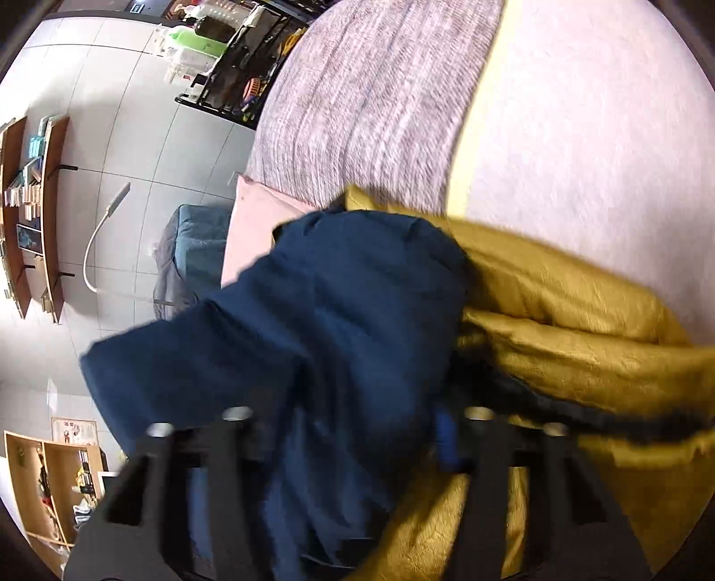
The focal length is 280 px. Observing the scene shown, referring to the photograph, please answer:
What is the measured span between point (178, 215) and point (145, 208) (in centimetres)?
31.9

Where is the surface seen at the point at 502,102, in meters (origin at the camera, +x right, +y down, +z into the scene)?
(0.065, -0.083, 0.088)

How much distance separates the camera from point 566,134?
0.069 metres

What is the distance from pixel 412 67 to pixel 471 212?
10.4cm

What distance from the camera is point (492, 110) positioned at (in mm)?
93

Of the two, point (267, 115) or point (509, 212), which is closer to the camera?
point (509, 212)

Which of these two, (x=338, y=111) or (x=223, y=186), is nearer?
(x=338, y=111)

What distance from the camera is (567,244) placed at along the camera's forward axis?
0.256 ft

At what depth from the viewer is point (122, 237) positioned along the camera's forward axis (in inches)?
42.62

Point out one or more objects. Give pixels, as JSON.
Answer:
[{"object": "yellow jacket", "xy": [581, 340]}]

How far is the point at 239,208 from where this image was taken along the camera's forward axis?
0.401 m

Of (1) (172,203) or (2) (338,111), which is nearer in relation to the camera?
(2) (338,111)

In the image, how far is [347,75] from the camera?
0.167 metres

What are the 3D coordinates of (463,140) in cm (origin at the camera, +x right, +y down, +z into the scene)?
(4.9, -6.8, 10.6)

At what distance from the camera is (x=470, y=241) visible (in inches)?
4.23

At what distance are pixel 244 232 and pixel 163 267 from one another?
758 millimetres

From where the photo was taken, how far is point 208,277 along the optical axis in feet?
2.953

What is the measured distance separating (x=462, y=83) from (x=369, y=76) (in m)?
0.080
